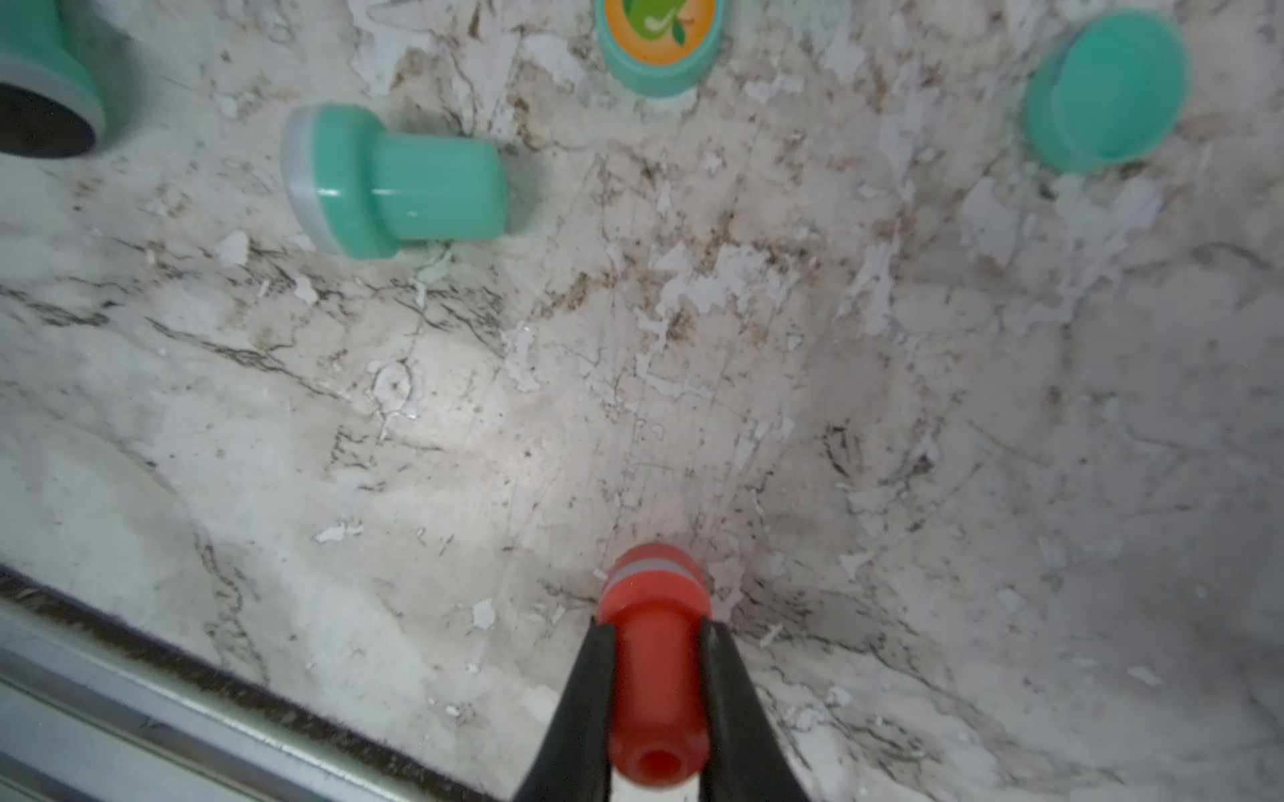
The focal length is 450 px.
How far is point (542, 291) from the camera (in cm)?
10.4
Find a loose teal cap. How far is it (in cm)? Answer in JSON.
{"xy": [1105, 91], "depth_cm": 9.2}
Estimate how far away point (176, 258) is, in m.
0.105
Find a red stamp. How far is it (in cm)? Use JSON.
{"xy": [656, 667], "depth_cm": 7.9}
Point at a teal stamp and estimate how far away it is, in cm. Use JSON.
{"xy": [397, 184], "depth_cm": 8.3}
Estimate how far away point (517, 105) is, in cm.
9.9
